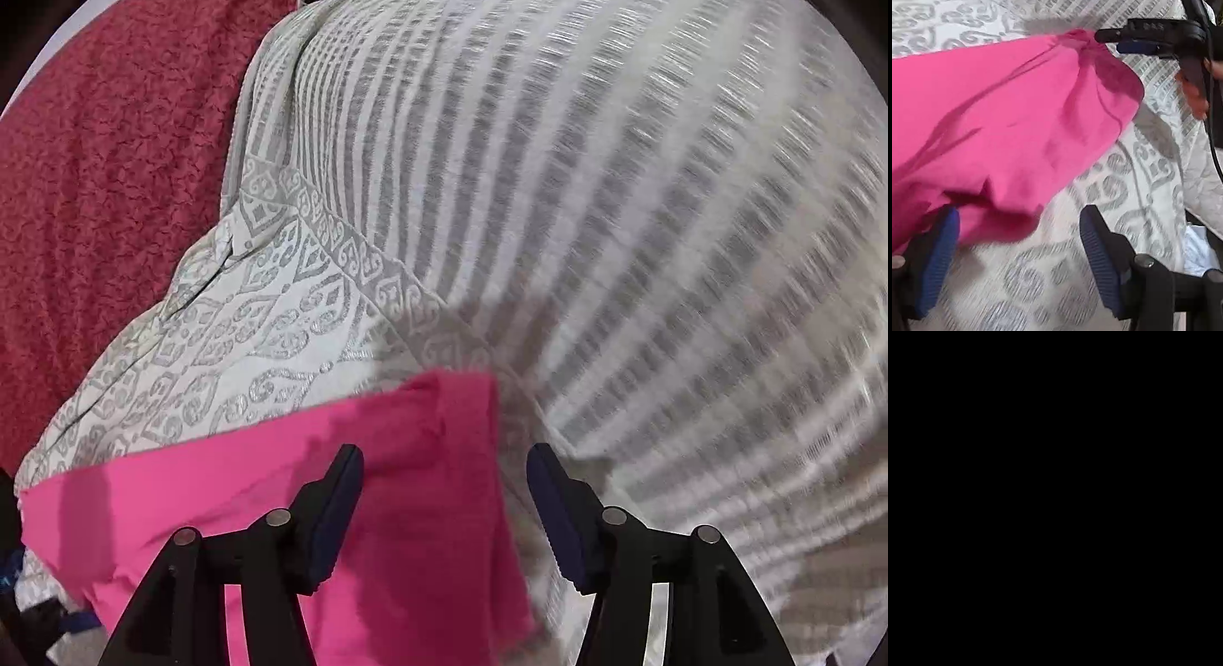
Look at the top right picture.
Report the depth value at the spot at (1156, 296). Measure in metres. About 0.073 m
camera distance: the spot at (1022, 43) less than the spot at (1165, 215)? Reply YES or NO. YES
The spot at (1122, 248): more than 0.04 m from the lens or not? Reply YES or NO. YES
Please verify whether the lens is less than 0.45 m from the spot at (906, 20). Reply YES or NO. YES
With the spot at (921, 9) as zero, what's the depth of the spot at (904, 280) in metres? About -0.217 m
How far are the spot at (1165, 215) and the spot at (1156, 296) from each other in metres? About 0.241 m
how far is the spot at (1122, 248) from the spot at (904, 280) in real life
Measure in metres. About 0.079 m
